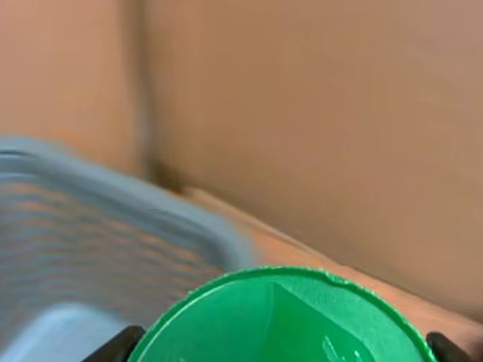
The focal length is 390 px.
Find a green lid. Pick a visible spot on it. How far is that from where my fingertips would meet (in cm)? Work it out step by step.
Where the fingertips would meet: pixel (279, 351), depth ≈ 9.5 cm
Green lid: pixel (283, 350), depth ≈ 7.4 cm
Forward = object depth - fingertip depth = 7.4 - 9.5 = -2.1 cm
Right of the fingertips ≈ 0.1 cm
Down from the fingertips ≈ -0.8 cm
Straight-line distance = √(forward² + right² + down²) = √((-2.1)² + 0.1² + (-0.8)²) = 2.2 cm
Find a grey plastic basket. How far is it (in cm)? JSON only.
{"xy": [56, 251], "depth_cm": 42.8}
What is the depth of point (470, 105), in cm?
43.1
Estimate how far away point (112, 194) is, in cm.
34.0
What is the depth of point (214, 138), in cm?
64.4
